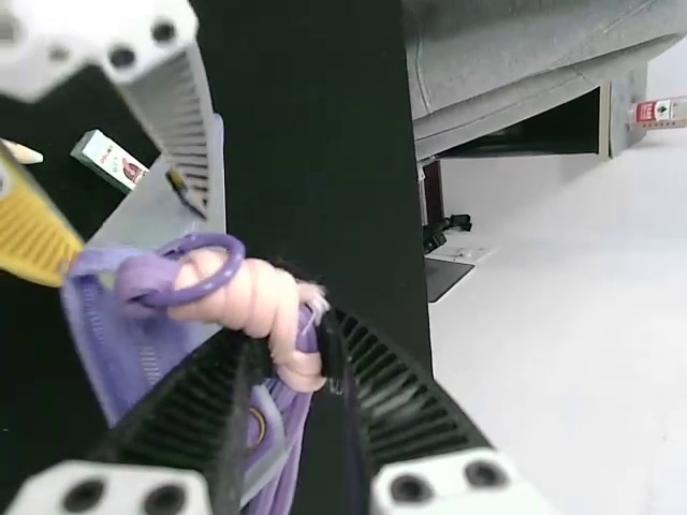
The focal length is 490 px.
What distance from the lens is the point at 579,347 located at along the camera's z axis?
1.016m

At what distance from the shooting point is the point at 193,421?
0.092 m

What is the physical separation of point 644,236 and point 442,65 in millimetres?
1091

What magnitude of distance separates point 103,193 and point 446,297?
3.865 feet

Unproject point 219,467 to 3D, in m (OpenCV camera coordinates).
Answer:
(-0.020, 0.037, 0.084)

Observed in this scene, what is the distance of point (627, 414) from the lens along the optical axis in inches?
31.72

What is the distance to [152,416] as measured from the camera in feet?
0.295

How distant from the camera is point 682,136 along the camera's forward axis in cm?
148.7

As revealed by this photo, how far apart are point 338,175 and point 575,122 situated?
1385mm

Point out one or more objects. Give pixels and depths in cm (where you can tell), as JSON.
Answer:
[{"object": "pink charm", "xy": [259, 295], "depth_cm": 11.0}, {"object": "purple ring", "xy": [199, 269]}]

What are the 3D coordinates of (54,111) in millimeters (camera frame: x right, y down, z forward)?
(-151, -76, 260)

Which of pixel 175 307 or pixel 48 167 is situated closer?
pixel 175 307

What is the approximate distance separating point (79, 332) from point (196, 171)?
6.0cm

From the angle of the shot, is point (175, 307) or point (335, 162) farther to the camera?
point (335, 162)

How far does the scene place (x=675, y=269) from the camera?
1215mm

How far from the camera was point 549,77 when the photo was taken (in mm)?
641

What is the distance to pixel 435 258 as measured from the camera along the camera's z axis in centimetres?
165.9

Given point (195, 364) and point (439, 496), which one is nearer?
point (439, 496)
